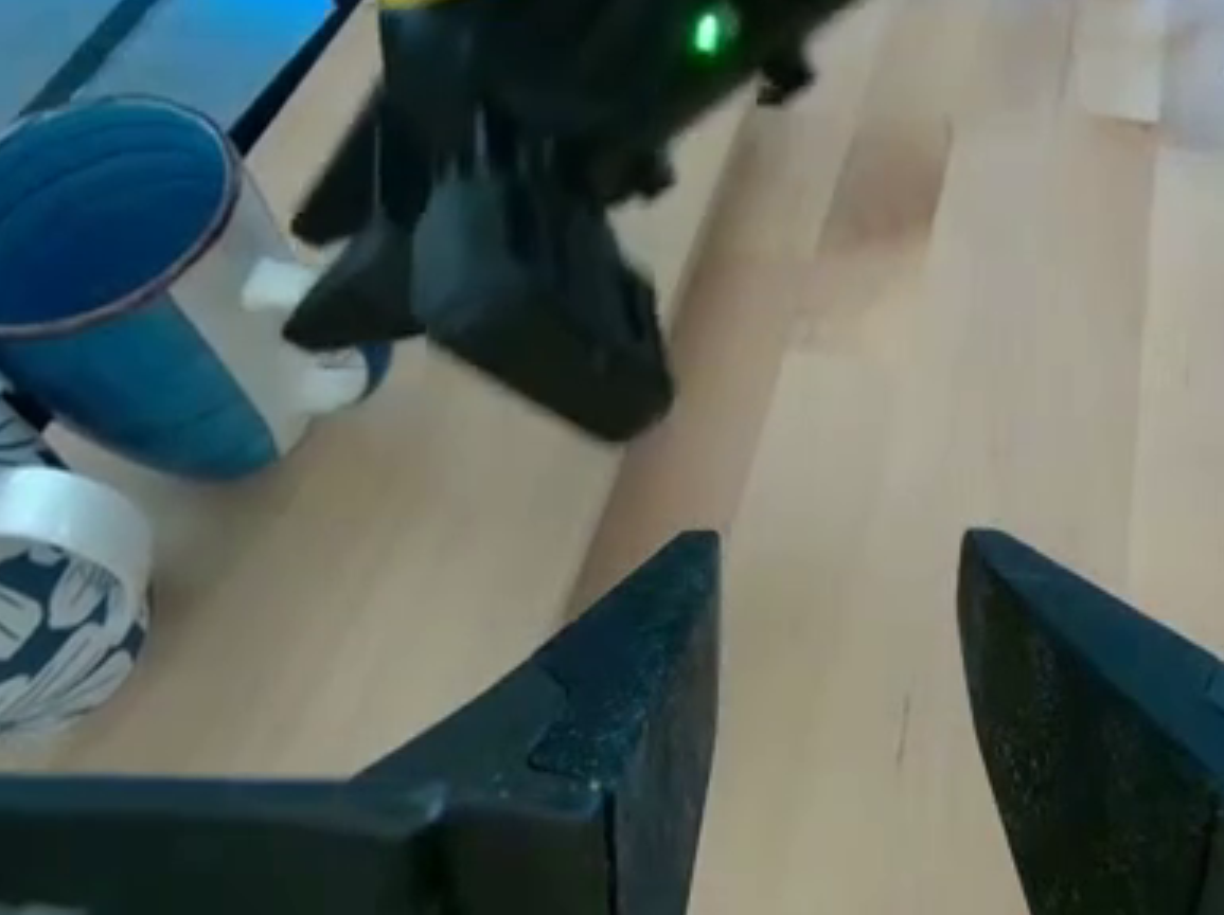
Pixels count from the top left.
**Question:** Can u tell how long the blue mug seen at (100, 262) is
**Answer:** 11.8 cm end to end.

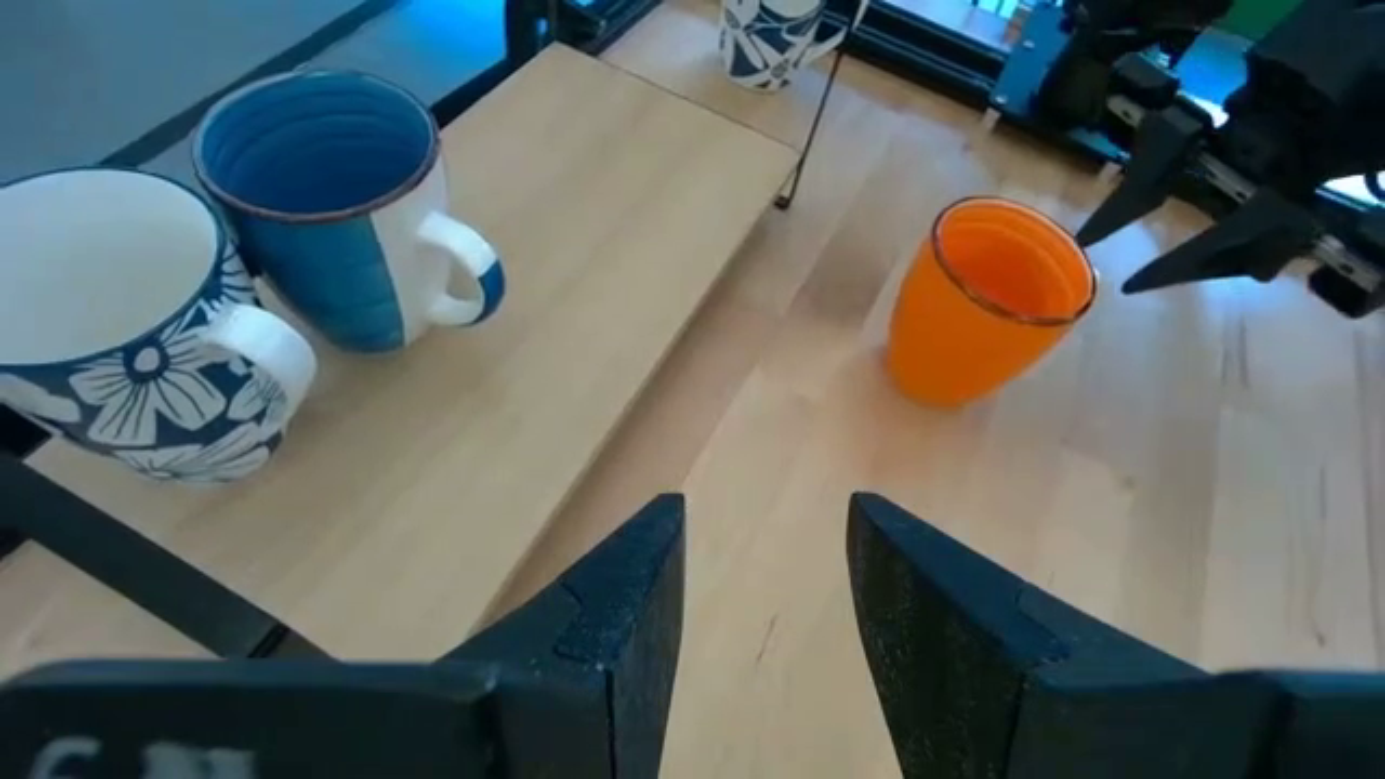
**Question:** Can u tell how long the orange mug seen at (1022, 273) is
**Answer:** 12.2 cm end to end.

